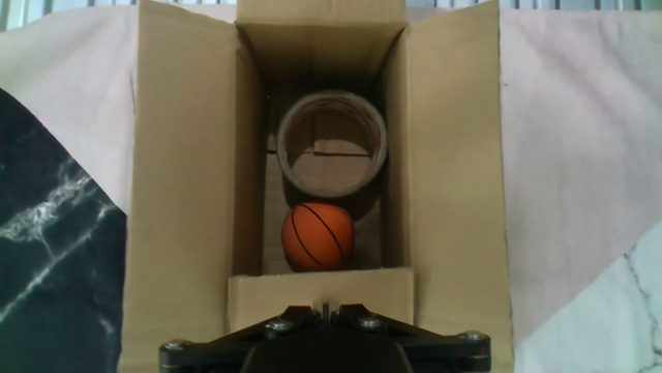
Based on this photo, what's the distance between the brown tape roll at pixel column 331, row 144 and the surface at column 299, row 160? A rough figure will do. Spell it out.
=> Three centimetres.
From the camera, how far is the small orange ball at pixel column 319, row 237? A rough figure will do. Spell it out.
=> Thirty-six centimetres.
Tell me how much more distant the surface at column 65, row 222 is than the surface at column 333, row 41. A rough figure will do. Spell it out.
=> Ten centimetres.
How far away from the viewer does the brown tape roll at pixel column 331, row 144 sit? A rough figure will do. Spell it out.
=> Forty-two centimetres.
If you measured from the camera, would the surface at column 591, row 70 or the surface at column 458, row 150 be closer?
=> The surface at column 458, row 150.
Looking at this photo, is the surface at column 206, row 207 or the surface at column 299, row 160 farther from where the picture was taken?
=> The surface at column 299, row 160.
